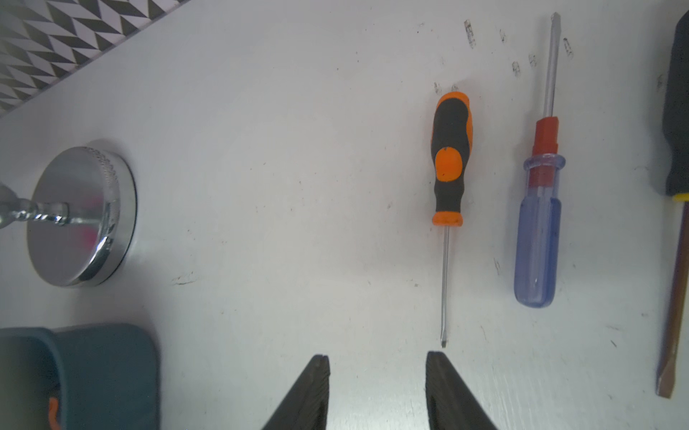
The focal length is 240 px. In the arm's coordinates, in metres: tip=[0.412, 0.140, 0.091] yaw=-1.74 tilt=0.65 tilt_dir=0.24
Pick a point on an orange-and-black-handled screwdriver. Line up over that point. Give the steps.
Orange-and-black-handled screwdriver: at (453, 127)
Spot straight below the gripper: (401, 316)
Error right in the picture ≈ 0.038 m
Error up in the picture ≈ 0.113 m
Picture right, in the arm's axes = (cos(yaw), sin(yaw)) = (cos(-1.74), sin(-1.74)) = (-0.168, -0.986)
Picture up, in the arm's axes = (-sin(yaw), cos(yaw)) = (0.986, -0.168)
Move = error right × picture right + error up × picture up = 0.038 × (-0.168, -0.986) + 0.113 × (0.986, -0.168) = (0.105, -0.056) m
Goal = tip + move = (0.412, 0.140) + (0.105, -0.056) = (0.517, 0.084) m
Distance to move = √(0.105² + (-0.056)²) = 0.119 m
Lined up already (within 0.02 m)? 0.119 ≥ 0.02, so no
